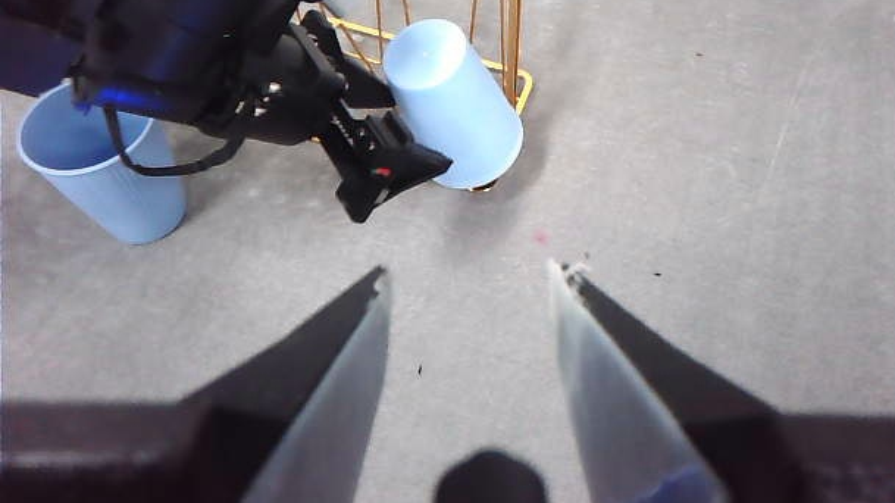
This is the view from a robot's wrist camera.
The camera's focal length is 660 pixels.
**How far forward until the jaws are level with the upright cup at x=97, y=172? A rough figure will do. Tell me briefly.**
25 centimetres from the fingertips.

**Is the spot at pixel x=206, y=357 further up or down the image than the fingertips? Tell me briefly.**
The spot at pixel x=206, y=357 is further down in the image.

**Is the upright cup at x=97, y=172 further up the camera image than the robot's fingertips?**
Yes.

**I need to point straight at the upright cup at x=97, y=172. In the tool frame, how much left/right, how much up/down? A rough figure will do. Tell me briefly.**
Go 23 centimetres left and 8 centimetres down.

